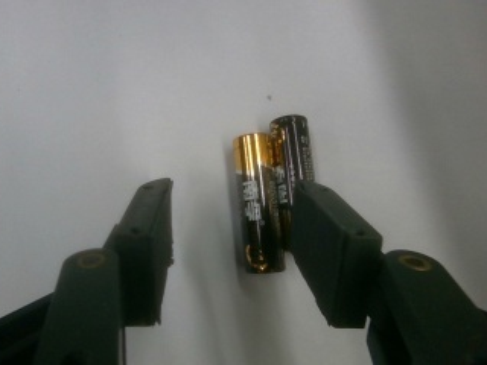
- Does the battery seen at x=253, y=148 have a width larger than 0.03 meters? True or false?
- false
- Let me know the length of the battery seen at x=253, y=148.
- 0.048 meters
